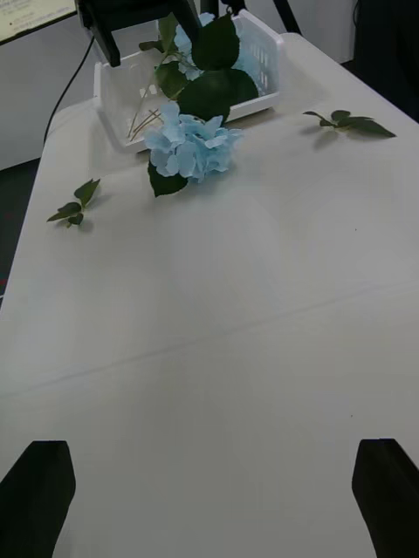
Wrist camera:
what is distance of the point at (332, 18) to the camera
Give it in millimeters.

2015 millimeters.

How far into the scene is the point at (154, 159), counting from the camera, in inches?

21.5 inches.

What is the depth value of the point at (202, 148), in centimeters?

54.3 centimeters.

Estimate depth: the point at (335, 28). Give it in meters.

2.055 meters.

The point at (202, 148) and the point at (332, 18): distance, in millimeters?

2135 millimeters.

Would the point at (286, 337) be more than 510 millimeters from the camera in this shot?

No.

